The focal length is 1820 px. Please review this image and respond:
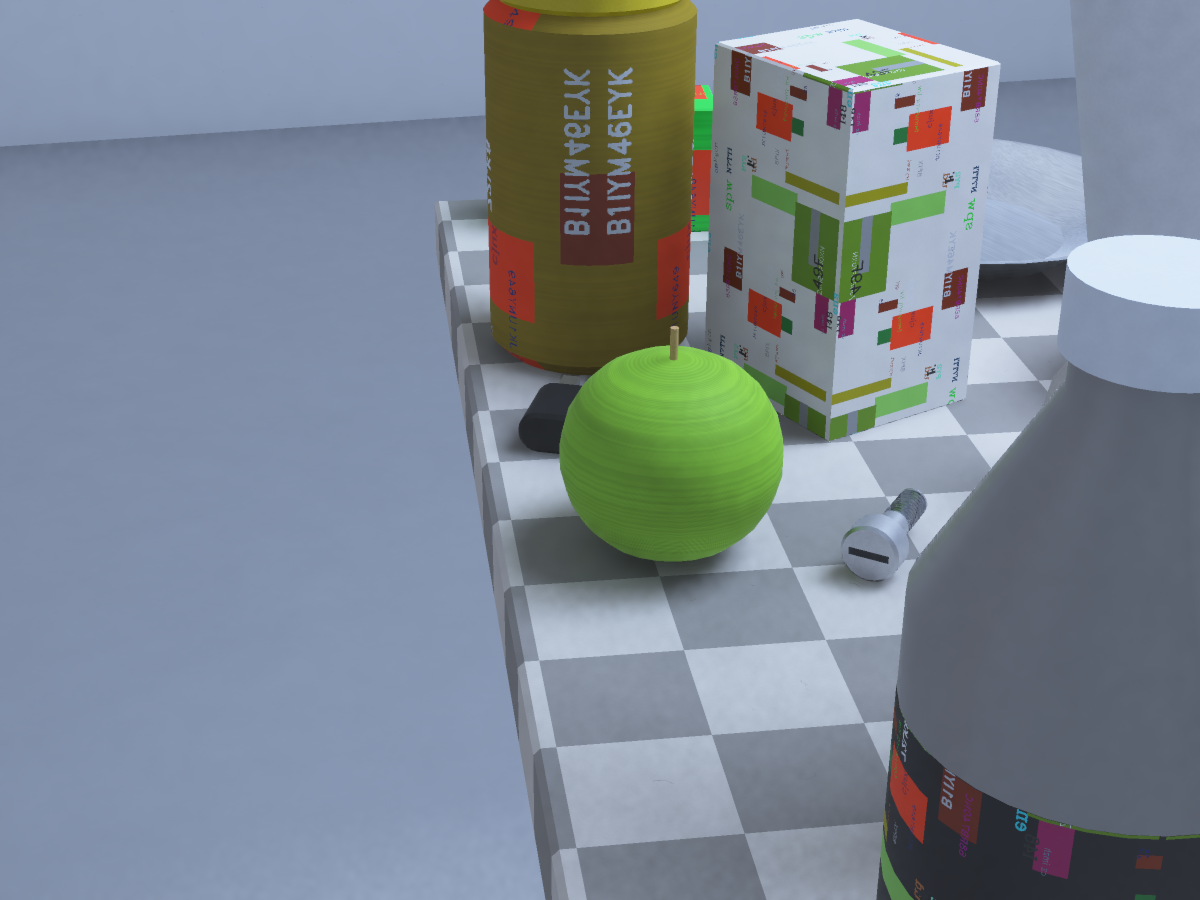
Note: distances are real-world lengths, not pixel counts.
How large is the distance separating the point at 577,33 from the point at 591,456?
17.2 centimetres

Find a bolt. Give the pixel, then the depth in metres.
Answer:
(882, 538), 0.551 metres

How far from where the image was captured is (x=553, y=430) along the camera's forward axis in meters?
0.631

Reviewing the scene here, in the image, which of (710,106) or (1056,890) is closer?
(1056,890)

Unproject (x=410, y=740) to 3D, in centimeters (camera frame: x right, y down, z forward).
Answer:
(-17.5, 26.9, 168.6)

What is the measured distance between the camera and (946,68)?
24.13 inches

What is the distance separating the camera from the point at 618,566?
56.7 centimetres

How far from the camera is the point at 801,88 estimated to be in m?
0.610

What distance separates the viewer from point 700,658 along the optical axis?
521 mm

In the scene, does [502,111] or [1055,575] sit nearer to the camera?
[1055,575]

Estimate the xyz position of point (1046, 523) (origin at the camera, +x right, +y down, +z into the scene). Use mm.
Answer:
(67, 11, 272)

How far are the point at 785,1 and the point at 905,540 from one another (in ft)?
10.301

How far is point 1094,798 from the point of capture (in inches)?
10.65

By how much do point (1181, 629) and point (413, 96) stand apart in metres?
3.296

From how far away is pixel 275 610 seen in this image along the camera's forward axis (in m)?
1.888

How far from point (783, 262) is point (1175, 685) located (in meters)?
0.392

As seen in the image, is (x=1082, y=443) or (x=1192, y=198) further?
(x=1192, y=198)

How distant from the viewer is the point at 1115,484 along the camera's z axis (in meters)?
0.266
